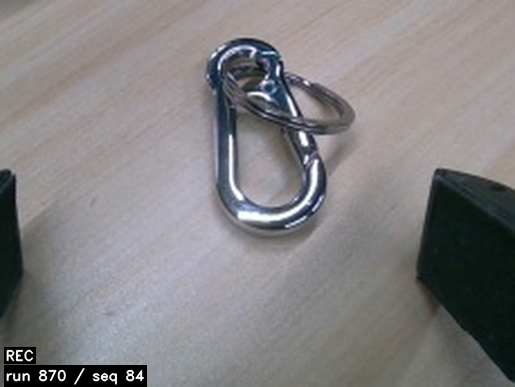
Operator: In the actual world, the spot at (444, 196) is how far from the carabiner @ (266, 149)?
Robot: The 3D distance between the spot at (444, 196) and the carabiner @ (266, 149) comes to 4.2 cm.
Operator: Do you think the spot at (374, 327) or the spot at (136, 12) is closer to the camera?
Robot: Between the spot at (374, 327) and the spot at (136, 12), the one more in the foreground is the spot at (374, 327).
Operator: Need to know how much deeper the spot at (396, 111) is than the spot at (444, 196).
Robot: The range offset of the spot at (396, 111) beyond the spot at (444, 196) is 3.9 cm.
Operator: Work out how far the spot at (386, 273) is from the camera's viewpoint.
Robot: The camera sees the spot at (386, 273) at a depth of 10.9 cm.
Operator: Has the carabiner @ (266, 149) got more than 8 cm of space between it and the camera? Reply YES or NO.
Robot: YES
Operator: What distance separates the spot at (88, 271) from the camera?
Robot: From the look of it, the spot at (88, 271) is 9.8 cm from the camera.
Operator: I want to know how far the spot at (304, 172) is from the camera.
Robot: The spot at (304, 172) is at a depth of 11.3 cm.
